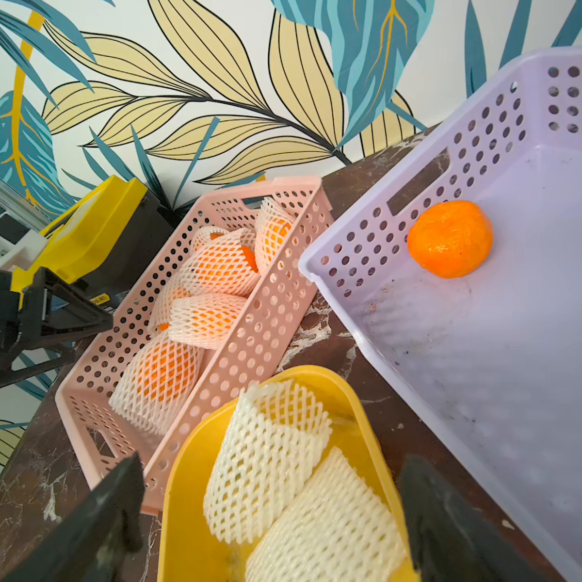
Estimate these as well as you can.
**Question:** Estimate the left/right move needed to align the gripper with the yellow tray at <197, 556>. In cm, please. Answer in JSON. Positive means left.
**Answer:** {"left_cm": 5}

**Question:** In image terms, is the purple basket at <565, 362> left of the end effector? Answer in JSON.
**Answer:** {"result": false}

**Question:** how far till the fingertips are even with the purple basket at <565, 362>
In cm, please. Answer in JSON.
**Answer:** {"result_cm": 10}

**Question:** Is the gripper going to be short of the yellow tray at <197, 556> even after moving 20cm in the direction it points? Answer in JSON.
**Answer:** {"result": false}

